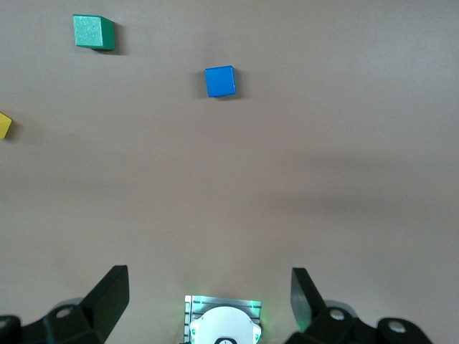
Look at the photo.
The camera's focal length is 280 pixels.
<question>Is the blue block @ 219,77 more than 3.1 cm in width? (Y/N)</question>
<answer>Y.</answer>
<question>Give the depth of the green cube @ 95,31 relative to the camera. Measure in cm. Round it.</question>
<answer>Around 47 cm.</answer>
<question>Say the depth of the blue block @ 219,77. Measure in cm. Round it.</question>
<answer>Around 49 cm.</answer>
